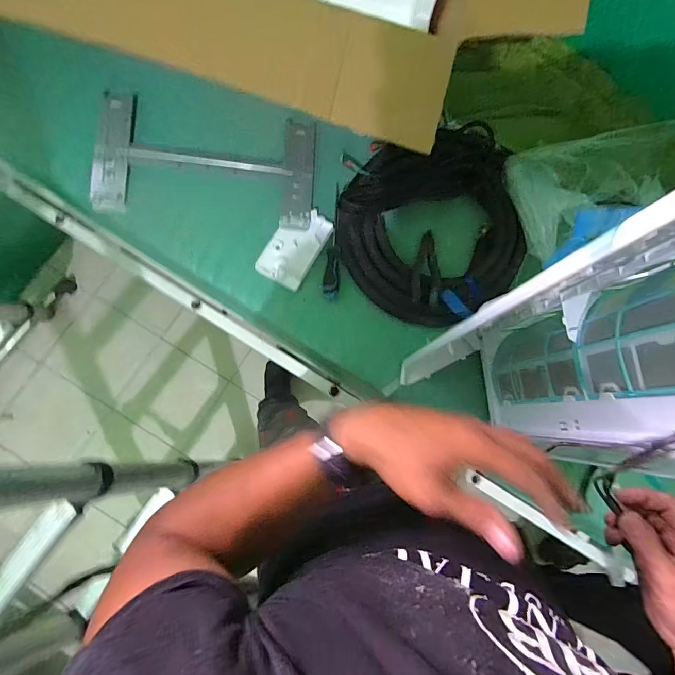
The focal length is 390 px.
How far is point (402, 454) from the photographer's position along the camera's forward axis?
0.980ft

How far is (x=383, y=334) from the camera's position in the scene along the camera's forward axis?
787 millimetres

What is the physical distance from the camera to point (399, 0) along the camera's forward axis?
799 millimetres

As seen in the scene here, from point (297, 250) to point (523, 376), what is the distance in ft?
1.599

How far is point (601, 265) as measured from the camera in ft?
1.557

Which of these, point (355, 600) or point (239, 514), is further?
point (239, 514)

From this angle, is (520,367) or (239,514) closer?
(239,514)

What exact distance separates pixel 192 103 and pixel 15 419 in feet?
4.028

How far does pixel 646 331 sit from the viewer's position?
432mm

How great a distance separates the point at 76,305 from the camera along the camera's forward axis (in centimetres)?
136.2

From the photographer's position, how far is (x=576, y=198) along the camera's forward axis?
0.802 metres

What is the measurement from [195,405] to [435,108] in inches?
46.61

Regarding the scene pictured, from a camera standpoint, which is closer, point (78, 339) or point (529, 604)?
point (529, 604)

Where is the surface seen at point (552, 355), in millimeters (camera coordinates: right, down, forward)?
(326, 28, 593)

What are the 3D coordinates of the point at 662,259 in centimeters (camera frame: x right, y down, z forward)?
(33.7, -8.1, 40.5)

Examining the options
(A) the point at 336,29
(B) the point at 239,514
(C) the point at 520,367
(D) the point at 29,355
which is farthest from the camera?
(D) the point at 29,355

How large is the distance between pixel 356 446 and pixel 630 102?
3.381ft

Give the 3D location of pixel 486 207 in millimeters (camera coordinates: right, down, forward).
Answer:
(316, -277, 831)

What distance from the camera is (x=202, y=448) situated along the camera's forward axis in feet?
4.484

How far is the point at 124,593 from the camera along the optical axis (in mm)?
292

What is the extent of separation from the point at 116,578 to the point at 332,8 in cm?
76.3

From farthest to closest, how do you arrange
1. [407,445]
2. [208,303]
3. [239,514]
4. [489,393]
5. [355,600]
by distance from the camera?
[208,303] > [489,393] > [239,514] > [407,445] > [355,600]

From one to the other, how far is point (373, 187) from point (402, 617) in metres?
0.727
